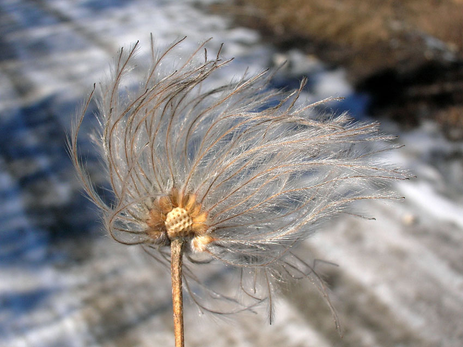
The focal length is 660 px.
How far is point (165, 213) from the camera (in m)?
0.095
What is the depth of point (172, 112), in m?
0.103
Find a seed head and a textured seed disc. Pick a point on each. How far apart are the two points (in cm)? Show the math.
Seed head: pixel (224, 168), depth ≈ 10.0 cm
Textured seed disc: pixel (178, 222), depth ≈ 9.4 cm
Gap across the image ≈ 1.0 cm
Depth gap = 10.0 - 9.4 = 0.6 cm
Total distance = sqrt(gap across the image^2 + depth gap^2) = sqrt(1.0^2 + 0.6^2) = 1.2 cm
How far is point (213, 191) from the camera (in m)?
0.098
